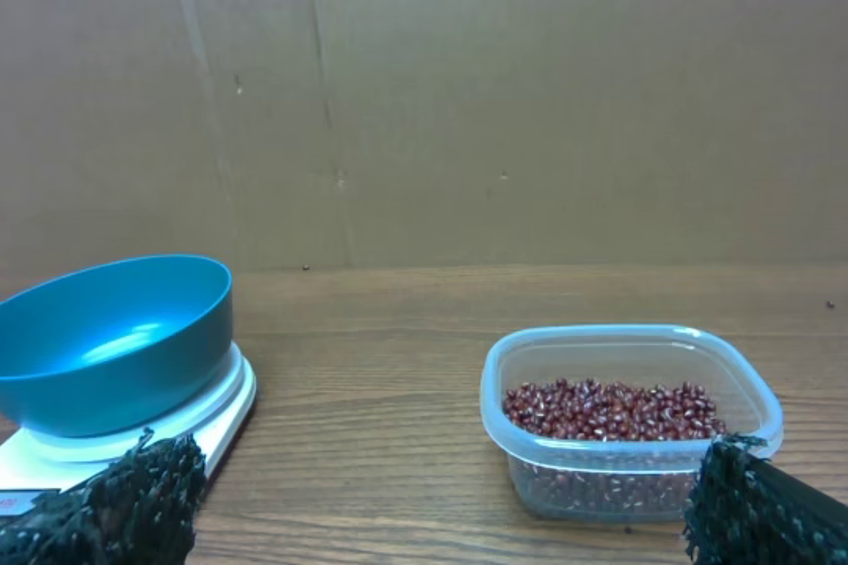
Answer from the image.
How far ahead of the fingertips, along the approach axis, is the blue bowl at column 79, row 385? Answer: Approximately 16.4 cm.
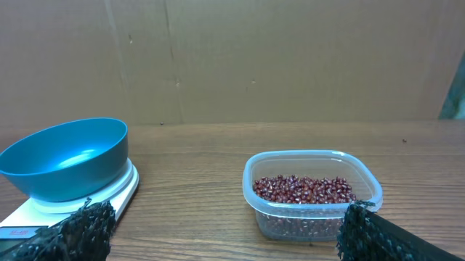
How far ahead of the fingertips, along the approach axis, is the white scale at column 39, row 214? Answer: Approximately 17.6 cm.
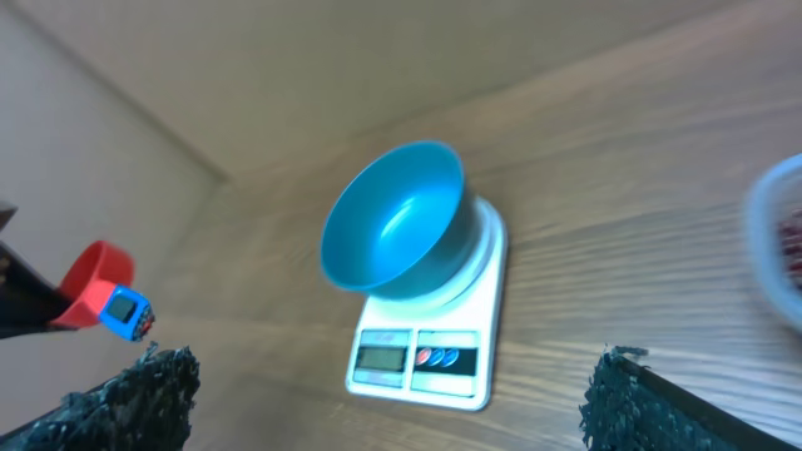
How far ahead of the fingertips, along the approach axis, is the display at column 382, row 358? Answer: Approximately 23.8 cm.
